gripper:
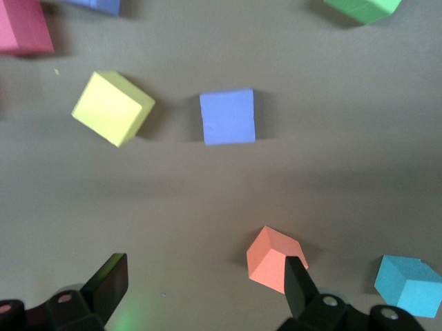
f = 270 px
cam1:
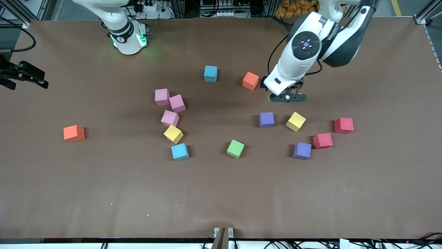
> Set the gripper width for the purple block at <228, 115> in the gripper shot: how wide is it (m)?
0.06 m
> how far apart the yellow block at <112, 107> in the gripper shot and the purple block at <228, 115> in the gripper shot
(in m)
0.13 m
